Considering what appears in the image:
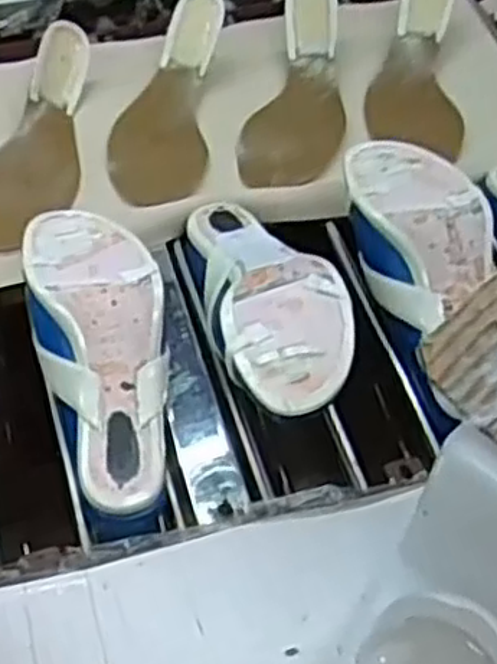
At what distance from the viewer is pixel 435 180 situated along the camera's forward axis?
76.3 cm

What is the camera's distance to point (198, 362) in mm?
728

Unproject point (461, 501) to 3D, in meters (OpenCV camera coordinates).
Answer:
(0.108, 0.086, 0.466)

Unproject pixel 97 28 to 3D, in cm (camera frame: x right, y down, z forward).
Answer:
(-16.4, -32.5, 102.2)

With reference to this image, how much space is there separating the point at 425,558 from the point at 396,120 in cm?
53.8

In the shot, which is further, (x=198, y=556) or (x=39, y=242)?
(x=39, y=242)

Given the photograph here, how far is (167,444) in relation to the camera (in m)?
0.656

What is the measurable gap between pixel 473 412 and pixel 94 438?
11.06 inches

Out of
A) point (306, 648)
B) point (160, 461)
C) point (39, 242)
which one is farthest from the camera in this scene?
point (39, 242)

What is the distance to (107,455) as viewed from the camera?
0.619 meters

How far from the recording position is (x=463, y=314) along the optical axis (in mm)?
480

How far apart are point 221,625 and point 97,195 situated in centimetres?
44.1

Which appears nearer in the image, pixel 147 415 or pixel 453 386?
pixel 453 386

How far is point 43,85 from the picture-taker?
35.57 inches

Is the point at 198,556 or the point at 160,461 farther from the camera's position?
the point at 160,461

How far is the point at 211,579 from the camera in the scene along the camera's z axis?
56.2 centimetres

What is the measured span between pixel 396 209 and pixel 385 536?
273mm

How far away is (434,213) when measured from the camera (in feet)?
2.376

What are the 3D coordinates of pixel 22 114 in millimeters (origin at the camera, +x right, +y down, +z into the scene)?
(-214, -204, 885)

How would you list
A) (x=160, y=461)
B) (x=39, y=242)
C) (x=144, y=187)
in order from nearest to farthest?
1. (x=160, y=461)
2. (x=39, y=242)
3. (x=144, y=187)

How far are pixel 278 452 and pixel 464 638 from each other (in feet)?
1.486

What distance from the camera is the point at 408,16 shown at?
39.58 inches

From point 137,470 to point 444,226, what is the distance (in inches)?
11.85
